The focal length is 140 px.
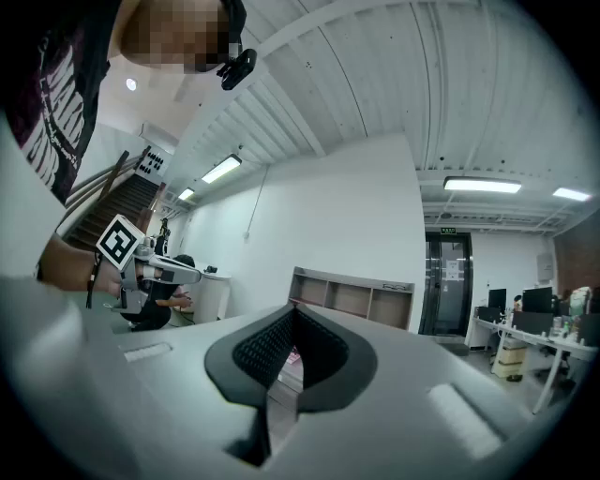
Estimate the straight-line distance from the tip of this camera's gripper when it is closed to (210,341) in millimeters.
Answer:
65

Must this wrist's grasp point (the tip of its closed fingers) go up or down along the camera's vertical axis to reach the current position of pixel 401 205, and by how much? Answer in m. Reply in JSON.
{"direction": "up", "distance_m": 0.295}

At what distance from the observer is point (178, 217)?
515.2 centimetres

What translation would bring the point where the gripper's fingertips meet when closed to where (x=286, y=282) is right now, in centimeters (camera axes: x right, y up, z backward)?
(-11.1, -38.5, -120.3)

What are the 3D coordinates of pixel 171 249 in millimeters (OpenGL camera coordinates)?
(-5055, -522, -4481)

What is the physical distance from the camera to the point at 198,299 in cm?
128.6

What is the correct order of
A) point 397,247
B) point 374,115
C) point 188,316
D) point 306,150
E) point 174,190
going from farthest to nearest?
point 174,190, point 306,150, point 188,316, point 374,115, point 397,247

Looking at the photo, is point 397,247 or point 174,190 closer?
point 397,247

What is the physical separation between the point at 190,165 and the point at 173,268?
3.420 metres

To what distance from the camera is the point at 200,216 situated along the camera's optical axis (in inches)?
136.05

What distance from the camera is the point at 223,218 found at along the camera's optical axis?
249.0 cm

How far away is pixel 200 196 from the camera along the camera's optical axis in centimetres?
385.2

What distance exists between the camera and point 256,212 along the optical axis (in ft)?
6.368

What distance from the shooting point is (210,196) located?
3487 mm

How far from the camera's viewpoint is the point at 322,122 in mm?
1332

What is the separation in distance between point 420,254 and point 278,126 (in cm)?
198.7

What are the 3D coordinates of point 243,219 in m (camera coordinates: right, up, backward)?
(-0.851, 0.259, -2.081)

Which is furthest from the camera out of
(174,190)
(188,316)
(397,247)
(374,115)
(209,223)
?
(174,190)

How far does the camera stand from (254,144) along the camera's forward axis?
6.085ft

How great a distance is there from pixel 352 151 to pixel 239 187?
2098mm

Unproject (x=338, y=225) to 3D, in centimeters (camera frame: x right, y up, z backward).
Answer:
(34.9, 9.8, -120.4)

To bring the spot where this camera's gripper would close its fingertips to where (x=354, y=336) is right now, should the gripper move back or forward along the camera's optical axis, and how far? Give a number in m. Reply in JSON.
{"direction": "back", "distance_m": 0.044}

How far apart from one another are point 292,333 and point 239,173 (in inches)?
120.97

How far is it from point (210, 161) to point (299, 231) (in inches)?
92.92

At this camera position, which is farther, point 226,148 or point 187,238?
point 187,238

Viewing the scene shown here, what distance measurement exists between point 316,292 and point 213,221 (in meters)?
2.666

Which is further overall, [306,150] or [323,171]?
[306,150]
